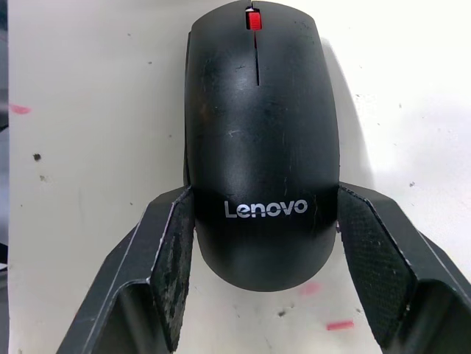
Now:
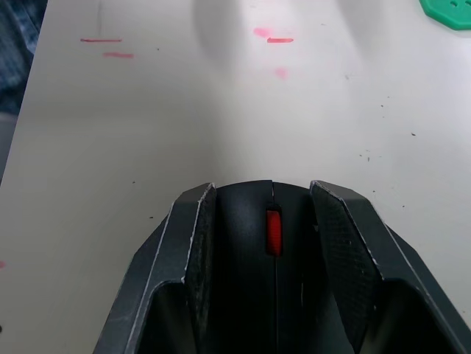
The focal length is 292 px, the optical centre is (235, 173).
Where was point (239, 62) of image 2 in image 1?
out of view
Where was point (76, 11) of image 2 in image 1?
out of view
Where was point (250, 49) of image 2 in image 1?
out of view
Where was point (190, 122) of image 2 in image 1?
out of view
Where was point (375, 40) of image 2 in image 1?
out of view
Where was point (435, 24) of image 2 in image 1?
out of view
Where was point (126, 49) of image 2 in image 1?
out of view
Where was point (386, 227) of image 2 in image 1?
on the gripper
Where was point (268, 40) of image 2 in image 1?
out of view
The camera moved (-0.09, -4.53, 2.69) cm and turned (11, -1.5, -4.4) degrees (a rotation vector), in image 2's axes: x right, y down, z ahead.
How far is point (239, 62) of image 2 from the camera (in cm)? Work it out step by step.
Same point in image 1: out of view, so can't triangulate
Depth by eye ≈ 14.9 cm
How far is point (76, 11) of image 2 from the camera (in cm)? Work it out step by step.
Same point in image 1: out of view, so can't triangulate
Depth by eye ≈ 16.5 cm
